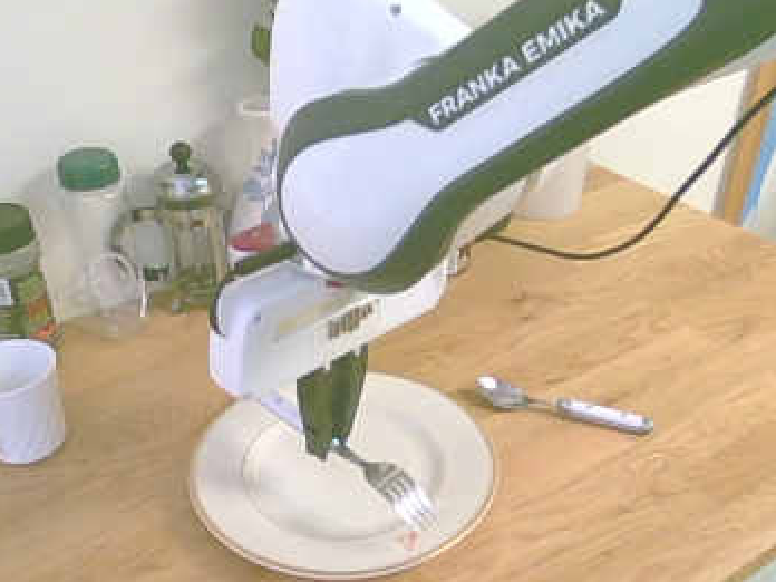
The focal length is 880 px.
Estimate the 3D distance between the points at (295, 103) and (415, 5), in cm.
8.4
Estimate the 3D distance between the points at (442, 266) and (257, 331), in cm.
17.0
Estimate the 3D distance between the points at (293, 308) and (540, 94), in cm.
25.3
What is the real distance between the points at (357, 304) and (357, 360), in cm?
5.6
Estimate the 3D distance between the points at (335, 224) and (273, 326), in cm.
16.4
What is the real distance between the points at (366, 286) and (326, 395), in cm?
21.9
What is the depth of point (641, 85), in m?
0.33
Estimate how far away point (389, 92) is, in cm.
37.9
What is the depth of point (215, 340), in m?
0.56
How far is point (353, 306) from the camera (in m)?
0.60
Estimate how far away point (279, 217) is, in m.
0.55
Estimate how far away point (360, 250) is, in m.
0.41
